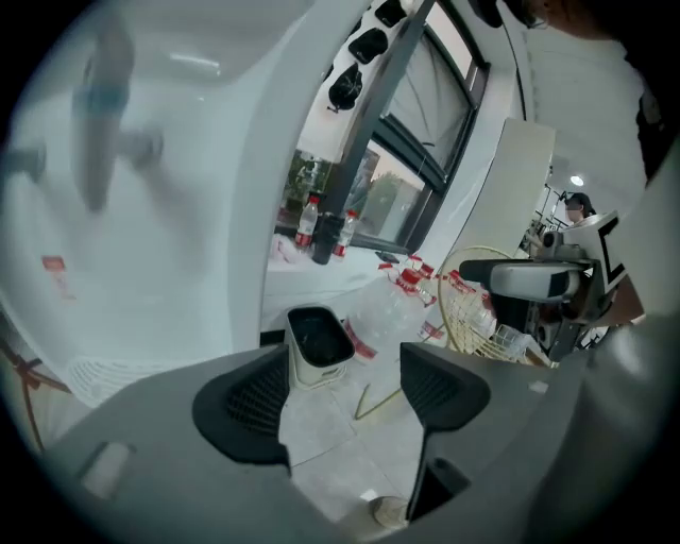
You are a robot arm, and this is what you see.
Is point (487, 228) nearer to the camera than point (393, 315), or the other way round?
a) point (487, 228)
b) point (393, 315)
b) point (393, 315)
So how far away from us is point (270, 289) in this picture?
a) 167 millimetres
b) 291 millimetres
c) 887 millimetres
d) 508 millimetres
d) 508 millimetres
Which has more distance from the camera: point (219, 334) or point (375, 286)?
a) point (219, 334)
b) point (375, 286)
b) point (375, 286)
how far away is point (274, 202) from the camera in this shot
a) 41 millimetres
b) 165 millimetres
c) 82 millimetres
c) 82 millimetres
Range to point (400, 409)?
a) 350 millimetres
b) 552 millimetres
b) 552 millimetres
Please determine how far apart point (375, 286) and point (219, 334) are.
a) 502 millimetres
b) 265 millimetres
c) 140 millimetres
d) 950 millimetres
a) 502 millimetres
